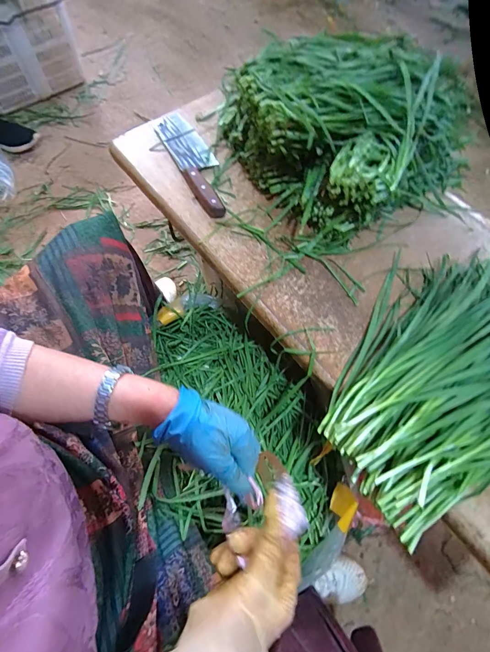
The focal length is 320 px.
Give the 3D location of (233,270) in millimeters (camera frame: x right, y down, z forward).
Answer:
(-19, -92, 529)

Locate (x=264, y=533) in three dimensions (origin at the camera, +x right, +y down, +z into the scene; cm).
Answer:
(1.7, 18.7, 28.6)

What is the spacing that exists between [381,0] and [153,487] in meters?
2.180

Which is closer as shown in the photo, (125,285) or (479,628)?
(125,285)

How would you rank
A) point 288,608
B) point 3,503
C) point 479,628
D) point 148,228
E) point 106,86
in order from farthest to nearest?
point 106,86 > point 148,228 > point 479,628 > point 288,608 > point 3,503

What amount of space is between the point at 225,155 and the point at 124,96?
1.037 metres

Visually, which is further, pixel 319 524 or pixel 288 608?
pixel 319 524

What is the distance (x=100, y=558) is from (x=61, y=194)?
3.836 feet

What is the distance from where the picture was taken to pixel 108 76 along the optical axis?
1362 mm

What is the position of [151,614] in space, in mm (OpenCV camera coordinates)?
(-99, 308, 339)

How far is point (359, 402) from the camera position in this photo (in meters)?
0.410

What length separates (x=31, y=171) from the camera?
3.859ft

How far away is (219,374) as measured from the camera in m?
0.609

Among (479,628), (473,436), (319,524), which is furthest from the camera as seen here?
(479,628)

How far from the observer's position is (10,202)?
1106 mm

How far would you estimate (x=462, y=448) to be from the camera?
1.228ft

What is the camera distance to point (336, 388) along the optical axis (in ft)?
1.499

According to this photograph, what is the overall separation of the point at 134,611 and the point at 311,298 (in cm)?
44.6

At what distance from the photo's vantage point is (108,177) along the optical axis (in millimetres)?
1142

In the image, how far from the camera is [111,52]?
1.465 m

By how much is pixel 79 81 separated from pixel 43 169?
18.10 inches

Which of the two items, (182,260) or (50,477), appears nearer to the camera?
(50,477)

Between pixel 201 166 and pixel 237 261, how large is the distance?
8.74 inches
